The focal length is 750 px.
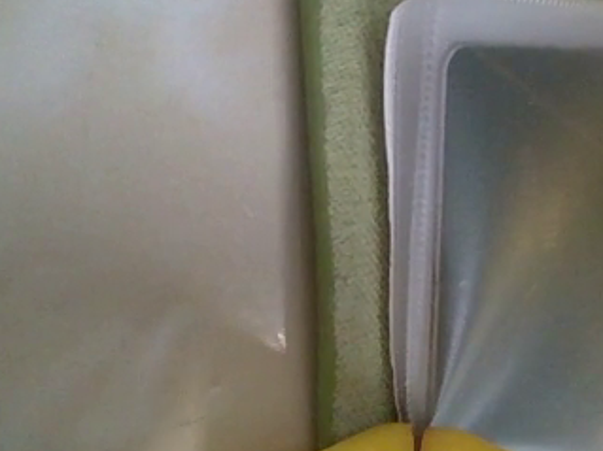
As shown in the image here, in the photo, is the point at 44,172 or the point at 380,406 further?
the point at 380,406

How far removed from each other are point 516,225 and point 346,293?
28mm

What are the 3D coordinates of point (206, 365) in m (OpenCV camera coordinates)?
(-0.010, 0.015, 0.082)

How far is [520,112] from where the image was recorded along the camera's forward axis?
0.098 metres

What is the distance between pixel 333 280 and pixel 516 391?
0.117 ft

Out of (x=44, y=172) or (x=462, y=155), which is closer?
(x=44, y=172)

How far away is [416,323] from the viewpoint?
0.092 meters

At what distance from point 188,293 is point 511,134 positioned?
4.7cm

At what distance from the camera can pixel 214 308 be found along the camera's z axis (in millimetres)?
81

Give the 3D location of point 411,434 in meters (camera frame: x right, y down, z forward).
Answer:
(0.013, 0.025, 0.087)

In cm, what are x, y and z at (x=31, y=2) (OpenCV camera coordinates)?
(-2.3, -1.9, 6.7)

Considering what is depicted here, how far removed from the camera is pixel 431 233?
0.091 meters

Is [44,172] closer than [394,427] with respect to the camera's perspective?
Yes

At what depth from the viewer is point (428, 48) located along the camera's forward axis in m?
0.087

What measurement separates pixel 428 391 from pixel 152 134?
0.047 m

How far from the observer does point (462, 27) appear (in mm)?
89

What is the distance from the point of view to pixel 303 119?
8.4 centimetres

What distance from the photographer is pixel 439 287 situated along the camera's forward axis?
9.3 centimetres

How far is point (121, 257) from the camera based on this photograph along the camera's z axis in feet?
0.245

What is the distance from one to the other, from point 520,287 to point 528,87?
2.8cm
